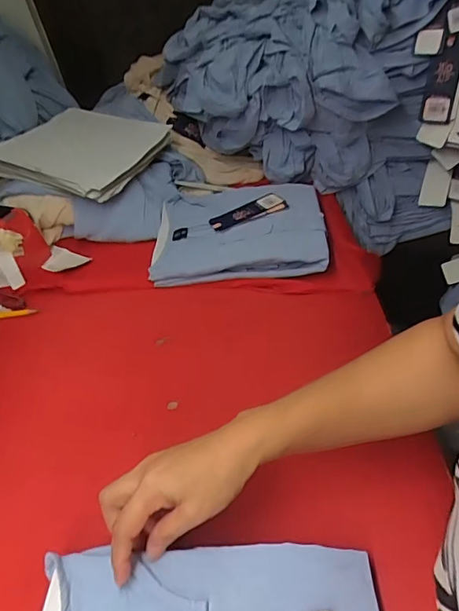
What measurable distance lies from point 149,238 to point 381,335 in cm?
39.5

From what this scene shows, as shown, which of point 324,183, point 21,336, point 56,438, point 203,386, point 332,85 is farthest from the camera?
point 324,183

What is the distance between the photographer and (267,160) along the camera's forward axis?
0.797m

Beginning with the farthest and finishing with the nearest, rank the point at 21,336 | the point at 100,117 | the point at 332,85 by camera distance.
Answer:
the point at 100,117
the point at 332,85
the point at 21,336

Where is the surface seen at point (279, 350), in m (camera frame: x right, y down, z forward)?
(0.062, 0.057, 0.587)

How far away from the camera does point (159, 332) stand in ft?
1.965

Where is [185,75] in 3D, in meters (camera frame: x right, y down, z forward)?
(-0.077, -0.407, 0.830)

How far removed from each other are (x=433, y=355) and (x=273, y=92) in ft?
1.662

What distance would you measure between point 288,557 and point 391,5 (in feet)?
2.264

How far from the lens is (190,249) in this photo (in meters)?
0.690

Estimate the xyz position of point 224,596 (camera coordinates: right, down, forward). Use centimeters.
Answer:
(-0.4, 20.9, 33.7)

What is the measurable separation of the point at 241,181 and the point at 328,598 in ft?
2.260

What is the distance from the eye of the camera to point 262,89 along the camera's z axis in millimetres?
718

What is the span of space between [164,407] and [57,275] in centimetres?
30.9

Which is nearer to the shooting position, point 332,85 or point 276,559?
point 276,559

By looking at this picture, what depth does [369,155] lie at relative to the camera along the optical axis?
77.1 cm

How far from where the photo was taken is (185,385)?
550mm

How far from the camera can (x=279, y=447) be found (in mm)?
371

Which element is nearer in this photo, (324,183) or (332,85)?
(332,85)

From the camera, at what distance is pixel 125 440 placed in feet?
1.620

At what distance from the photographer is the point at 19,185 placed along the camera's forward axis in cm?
78.5

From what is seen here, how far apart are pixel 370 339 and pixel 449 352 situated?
7.67 inches
